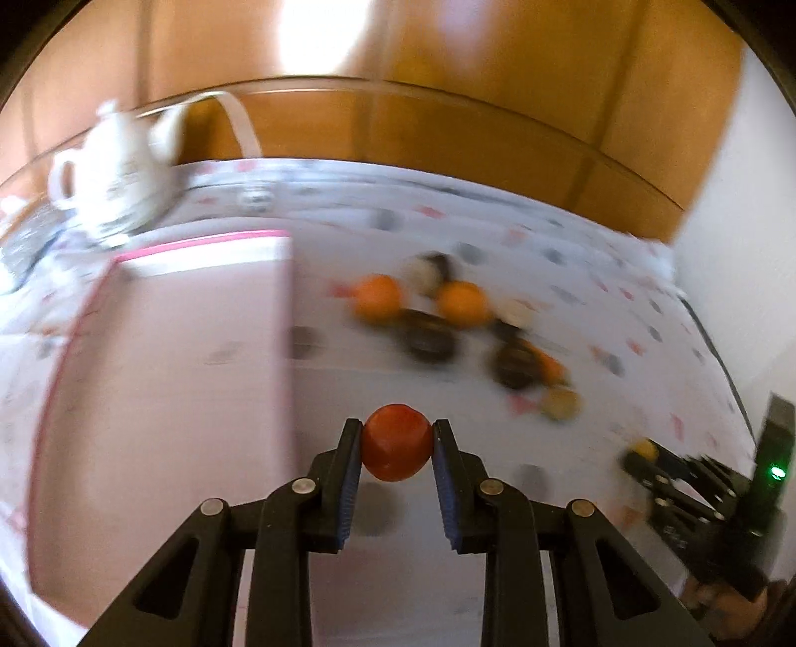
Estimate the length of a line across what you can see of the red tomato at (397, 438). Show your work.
Physical size ≈ 3.1 cm
Edge pixels: (397, 403), (397, 480)
Size in the image = 480 - 403 = 77 px
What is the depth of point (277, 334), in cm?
20.2
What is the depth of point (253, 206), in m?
0.307
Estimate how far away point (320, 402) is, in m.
0.180
